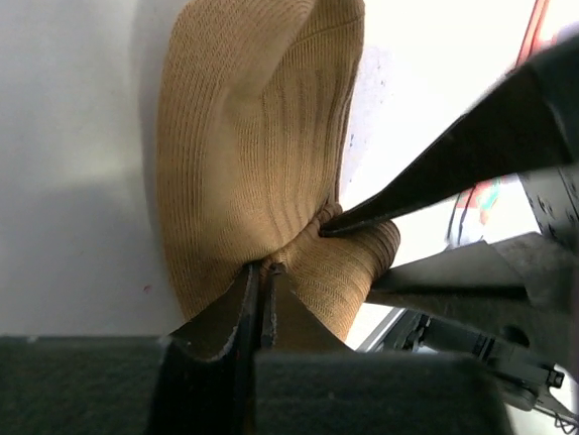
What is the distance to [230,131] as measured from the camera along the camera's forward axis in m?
0.112

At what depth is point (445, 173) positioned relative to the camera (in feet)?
0.346

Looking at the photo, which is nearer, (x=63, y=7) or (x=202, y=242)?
(x=63, y=7)

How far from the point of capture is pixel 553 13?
1.438 feet

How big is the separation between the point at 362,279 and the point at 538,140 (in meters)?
0.089

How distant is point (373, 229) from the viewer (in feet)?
0.519

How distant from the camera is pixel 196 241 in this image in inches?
4.51

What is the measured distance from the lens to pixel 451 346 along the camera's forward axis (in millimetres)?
410

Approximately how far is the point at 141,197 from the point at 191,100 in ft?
0.093

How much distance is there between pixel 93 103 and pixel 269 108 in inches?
2.14

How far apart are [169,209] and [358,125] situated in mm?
112

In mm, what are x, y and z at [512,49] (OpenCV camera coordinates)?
(227, -170, 405)

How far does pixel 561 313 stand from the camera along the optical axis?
0.087 m

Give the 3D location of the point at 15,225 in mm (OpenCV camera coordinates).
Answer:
(-57, 2, 80)

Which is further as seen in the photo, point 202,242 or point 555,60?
point 202,242

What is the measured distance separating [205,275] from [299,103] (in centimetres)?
6.5

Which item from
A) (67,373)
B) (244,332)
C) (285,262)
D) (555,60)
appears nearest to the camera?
(67,373)

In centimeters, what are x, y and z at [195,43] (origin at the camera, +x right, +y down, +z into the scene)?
(-2.3, -4.1, 9.4)

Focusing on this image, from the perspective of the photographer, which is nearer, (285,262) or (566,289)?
(566,289)

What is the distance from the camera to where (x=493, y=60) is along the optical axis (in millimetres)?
356

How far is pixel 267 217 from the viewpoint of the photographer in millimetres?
138

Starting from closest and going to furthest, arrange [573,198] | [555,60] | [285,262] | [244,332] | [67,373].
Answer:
[67,373] → [555,60] → [244,332] → [573,198] → [285,262]

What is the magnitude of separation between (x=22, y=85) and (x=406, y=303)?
0.126 meters
